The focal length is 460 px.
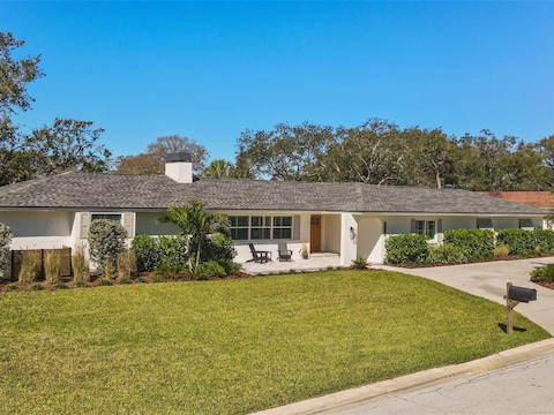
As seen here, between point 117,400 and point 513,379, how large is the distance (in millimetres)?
5811

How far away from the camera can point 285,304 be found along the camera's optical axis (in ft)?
39.0

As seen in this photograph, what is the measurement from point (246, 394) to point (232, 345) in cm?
221

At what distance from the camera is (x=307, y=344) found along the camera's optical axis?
8.42 metres

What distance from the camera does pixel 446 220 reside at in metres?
24.4

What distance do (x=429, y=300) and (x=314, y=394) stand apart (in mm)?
7777

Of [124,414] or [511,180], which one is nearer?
[124,414]

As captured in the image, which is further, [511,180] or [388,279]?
[511,180]

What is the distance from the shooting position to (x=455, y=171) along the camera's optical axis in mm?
50748

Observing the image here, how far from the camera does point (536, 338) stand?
31.7 feet

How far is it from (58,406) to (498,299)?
12151 millimetres

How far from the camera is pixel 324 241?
78.8ft

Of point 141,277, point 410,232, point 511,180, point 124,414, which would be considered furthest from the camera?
point 511,180

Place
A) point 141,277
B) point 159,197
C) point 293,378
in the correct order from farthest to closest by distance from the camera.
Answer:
1. point 159,197
2. point 141,277
3. point 293,378

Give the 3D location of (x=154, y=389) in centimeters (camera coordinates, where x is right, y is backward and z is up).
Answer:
(-166, -607, -246)

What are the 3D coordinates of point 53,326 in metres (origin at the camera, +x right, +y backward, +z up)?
(-4.56, -9.02, -2.45)

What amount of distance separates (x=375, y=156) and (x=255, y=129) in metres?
13.6

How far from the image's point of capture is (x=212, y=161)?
28361mm

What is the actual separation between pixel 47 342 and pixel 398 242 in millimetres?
15950

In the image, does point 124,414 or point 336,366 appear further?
point 336,366

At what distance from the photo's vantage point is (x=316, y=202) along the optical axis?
2253 centimetres

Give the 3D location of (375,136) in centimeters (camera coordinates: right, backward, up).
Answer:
(969, -4622, 702)

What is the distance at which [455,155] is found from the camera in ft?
162
